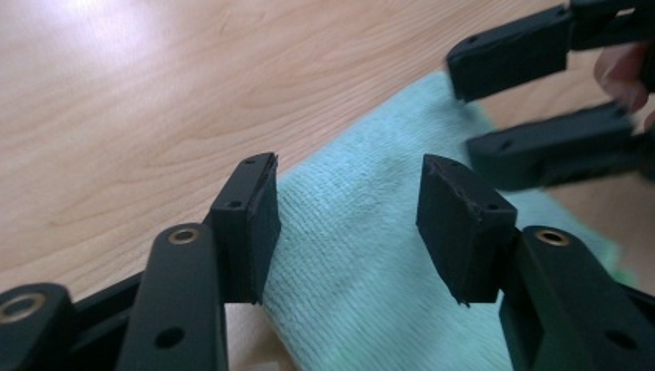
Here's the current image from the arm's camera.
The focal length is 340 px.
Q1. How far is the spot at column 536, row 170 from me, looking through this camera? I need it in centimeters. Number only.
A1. 10.1

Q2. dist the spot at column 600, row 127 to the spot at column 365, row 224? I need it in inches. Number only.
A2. 2.7

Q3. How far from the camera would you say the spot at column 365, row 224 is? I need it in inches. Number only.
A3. 4.1

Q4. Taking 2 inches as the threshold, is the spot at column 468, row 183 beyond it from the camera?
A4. yes

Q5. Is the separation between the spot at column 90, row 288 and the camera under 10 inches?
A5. yes

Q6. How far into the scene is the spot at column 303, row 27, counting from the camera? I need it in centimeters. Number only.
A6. 20.4

